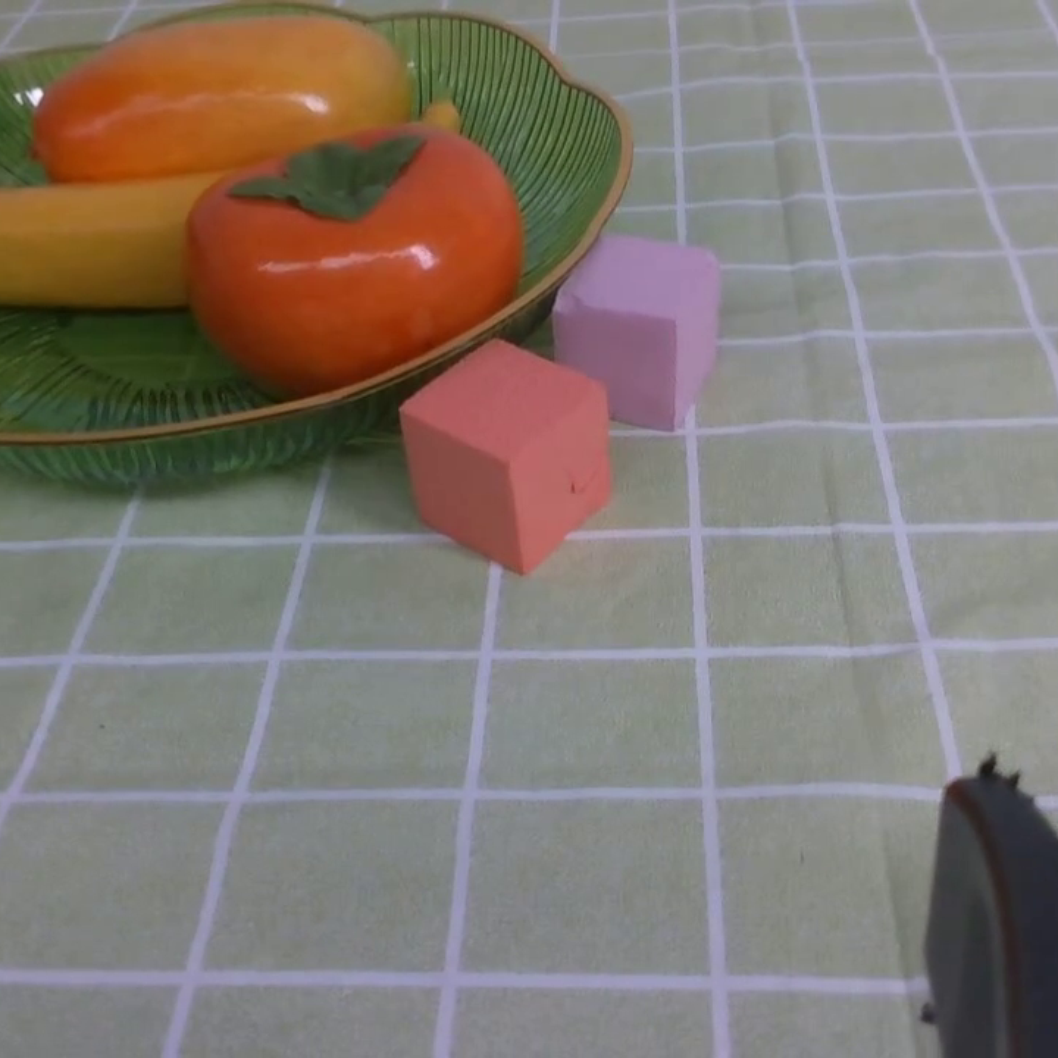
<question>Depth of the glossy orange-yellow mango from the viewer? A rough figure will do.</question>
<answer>38 cm</answer>
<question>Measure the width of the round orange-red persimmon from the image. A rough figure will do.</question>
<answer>8 cm</answer>
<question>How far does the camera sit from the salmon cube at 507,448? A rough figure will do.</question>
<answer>29 cm</answer>
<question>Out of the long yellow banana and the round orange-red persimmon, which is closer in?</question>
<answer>the round orange-red persimmon</answer>
